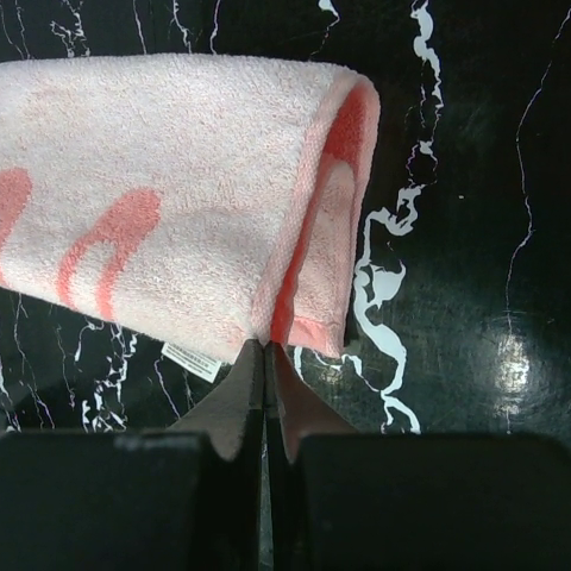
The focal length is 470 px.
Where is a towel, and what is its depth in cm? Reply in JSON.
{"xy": [171, 196], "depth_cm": 17.3}
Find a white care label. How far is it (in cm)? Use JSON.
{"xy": [208, 368], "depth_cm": 27.7}
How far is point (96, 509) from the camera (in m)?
0.03
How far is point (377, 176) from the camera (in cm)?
19.7
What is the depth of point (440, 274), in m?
0.20
